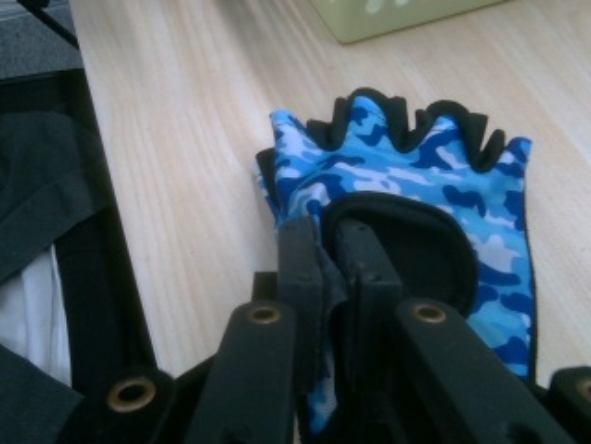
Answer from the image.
The depth at point (71, 359) is 208 mm.
From point (503, 37) to point (276, 45) it is 116 mm.
Depth comparison of point (255, 165) and point (148, 30): the farther is point (148, 30).
From the camera's viewpoint, the closer of point (503, 37) and point (196, 382) is point (196, 382).
Point (255, 165) lies at a distance from point (349, 43) of about 85 mm.
Point (276, 45) sits 194 mm from the camera.
Seen from the camera, point (349, 43) lies at a depth of 198 mm.
